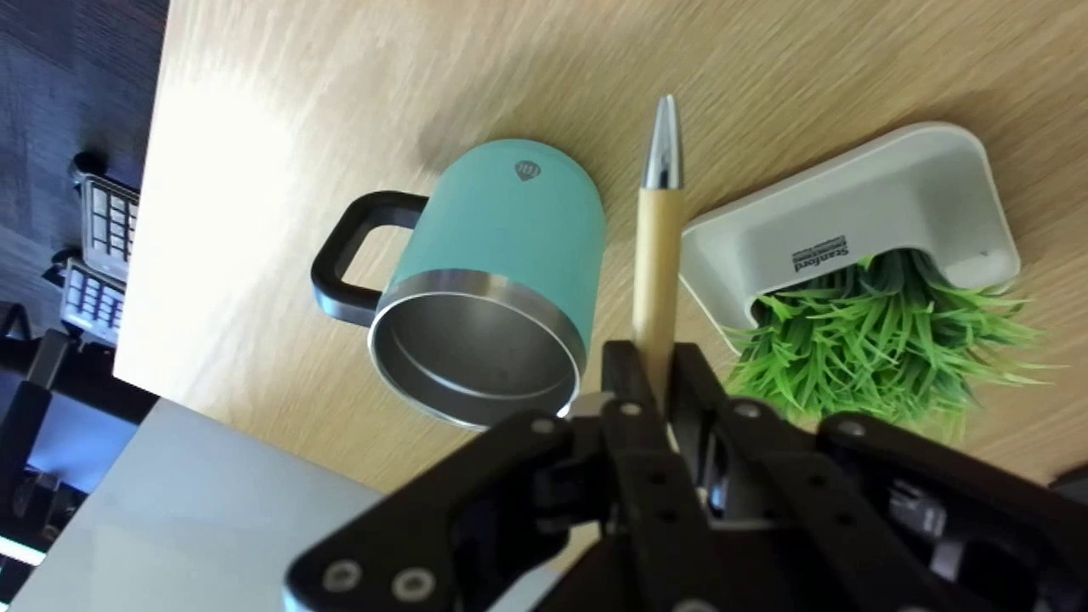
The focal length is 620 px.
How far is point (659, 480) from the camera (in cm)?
9.7
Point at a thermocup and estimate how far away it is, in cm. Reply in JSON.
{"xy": [518, 222], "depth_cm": 25.6}
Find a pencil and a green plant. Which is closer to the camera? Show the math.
Pencil: at (655, 280), depth ≈ 16.0 cm
Green plant: at (884, 340), depth ≈ 26.4 cm
Depths: 16.0 < 26.4
Closer to the camera: pencil
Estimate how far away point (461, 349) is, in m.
0.29
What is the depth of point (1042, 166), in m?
0.27
